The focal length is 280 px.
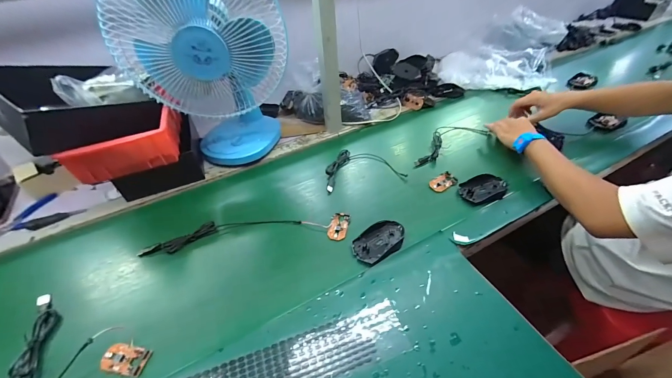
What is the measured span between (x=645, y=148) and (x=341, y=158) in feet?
2.827

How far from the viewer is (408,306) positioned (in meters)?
0.462

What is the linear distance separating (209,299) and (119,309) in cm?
16.0

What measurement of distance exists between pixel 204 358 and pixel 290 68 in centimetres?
73.4

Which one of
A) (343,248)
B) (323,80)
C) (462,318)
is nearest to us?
(462,318)

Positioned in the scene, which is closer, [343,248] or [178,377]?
[178,377]

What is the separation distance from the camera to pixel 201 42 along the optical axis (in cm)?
51.6

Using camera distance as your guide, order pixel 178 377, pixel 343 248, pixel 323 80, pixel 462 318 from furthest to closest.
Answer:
pixel 323 80 → pixel 343 248 → pixel 462 318 → pixel 178 377

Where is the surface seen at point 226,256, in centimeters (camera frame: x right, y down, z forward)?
(-23.4, 14.4, 60.3)

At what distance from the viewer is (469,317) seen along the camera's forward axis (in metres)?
0.446

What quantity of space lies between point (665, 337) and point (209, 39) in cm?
111.5

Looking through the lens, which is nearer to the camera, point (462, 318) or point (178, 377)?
point (178, 377)

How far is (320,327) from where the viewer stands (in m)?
0.442

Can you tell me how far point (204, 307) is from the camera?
515 mm

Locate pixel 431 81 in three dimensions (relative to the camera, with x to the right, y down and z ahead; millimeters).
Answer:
(329, -370, 970)

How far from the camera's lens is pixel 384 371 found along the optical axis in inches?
15.74

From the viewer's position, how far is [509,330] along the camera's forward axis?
0.427 m

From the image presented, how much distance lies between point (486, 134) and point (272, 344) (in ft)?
2.517

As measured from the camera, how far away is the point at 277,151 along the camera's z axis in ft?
2.565

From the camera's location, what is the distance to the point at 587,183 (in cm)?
52.3

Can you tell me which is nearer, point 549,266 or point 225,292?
point 225,292

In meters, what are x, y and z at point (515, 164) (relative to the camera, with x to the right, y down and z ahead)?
(0.456, -0.063, 0.718)

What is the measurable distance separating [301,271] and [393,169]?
1.101 ft
